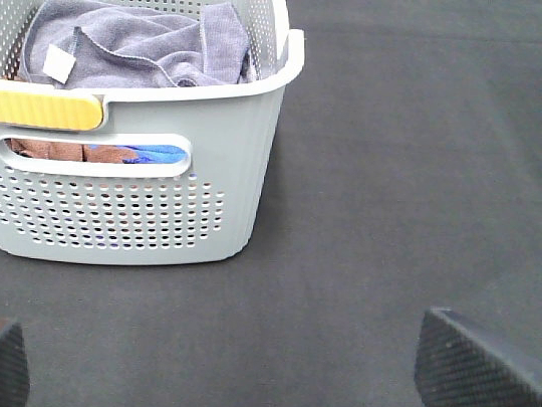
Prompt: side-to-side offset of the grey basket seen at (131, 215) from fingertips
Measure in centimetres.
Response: Left by 6.0cm

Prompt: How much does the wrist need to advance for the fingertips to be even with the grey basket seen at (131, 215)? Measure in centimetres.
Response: 23.8cm

